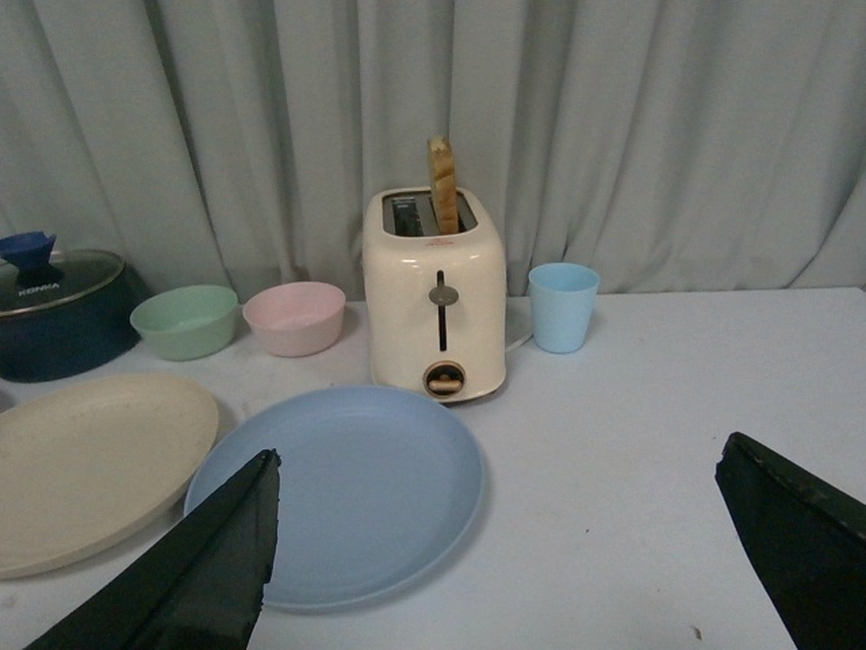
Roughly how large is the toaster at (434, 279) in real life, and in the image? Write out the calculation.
True size ≈ 18.8 cm
Edge pixels: (434, 210), (434, 397)
Size in pixels = 397 - 210 = 187 px
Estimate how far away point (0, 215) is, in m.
0.632
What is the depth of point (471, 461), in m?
0.435
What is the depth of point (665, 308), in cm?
69.4
